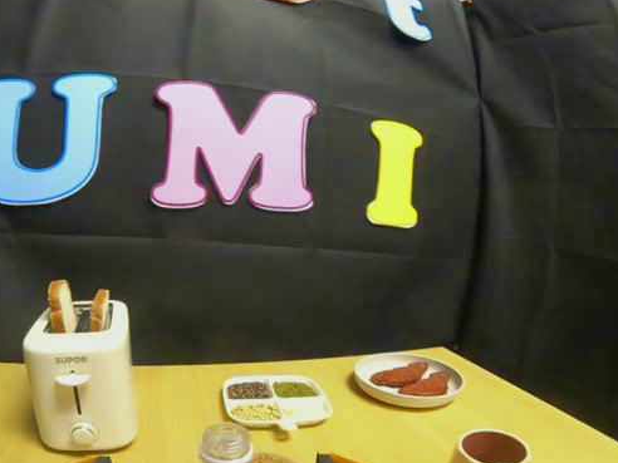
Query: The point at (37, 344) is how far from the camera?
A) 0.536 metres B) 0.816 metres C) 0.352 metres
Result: C
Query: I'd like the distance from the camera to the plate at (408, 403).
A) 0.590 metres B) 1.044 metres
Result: A
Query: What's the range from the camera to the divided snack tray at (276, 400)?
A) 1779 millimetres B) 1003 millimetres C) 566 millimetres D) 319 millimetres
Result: C
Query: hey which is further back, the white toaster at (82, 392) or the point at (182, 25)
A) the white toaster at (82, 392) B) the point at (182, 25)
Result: B
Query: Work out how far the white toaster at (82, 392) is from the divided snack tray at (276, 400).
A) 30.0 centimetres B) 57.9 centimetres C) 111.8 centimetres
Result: A
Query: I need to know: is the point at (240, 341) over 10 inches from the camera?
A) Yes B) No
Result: A
